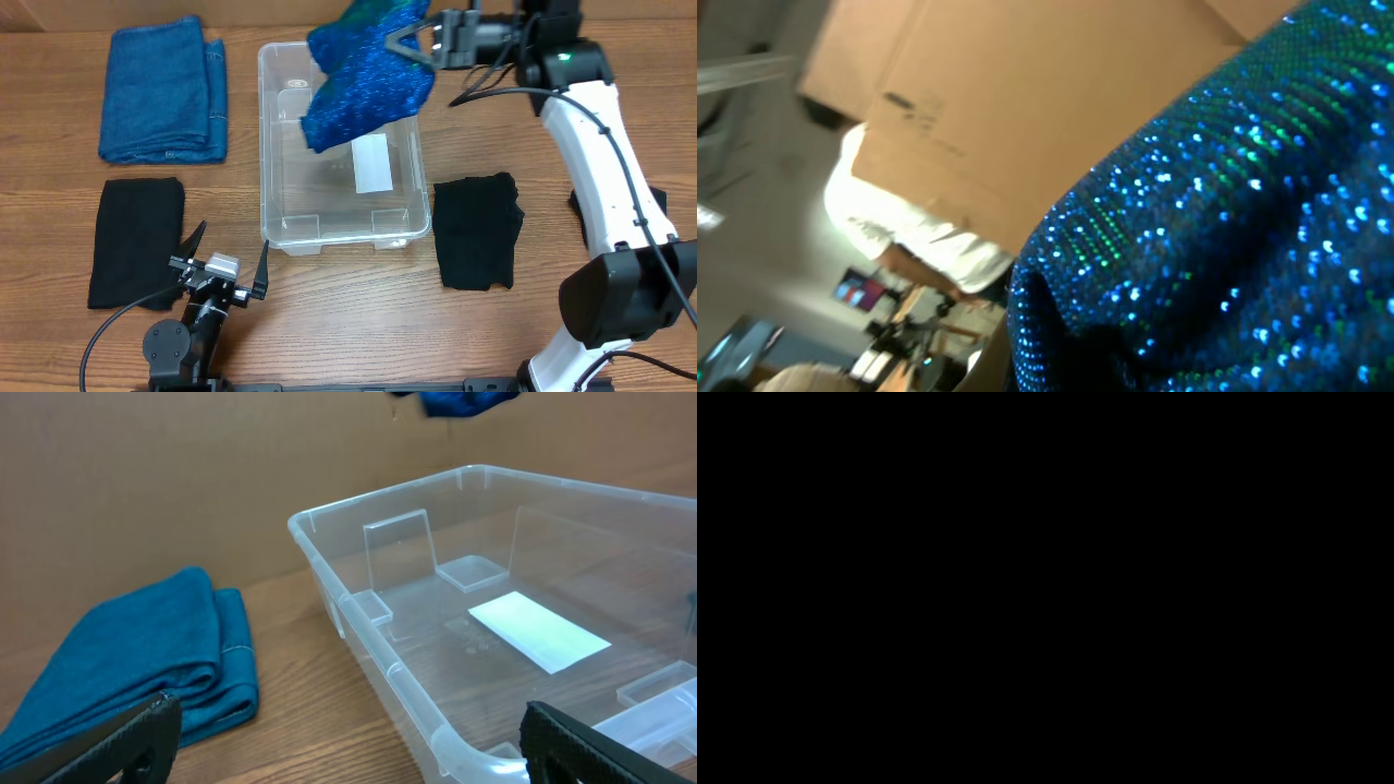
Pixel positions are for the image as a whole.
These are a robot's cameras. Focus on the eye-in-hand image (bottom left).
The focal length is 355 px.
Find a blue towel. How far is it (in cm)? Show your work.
Position in the image: (143, 663)
Opposite edges: (39, 677), (254, 649)
Span in the image = √((254 − 39)² + (677 − 649)²) = 217 px
True span ≈ 23.3 cm
Distance = focal length × true span ÷ span in the image = 355 × 23.3 ÷ 217 = 38.1 cm
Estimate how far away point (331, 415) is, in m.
0.54
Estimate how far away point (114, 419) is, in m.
0.47
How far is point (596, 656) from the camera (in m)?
0.32
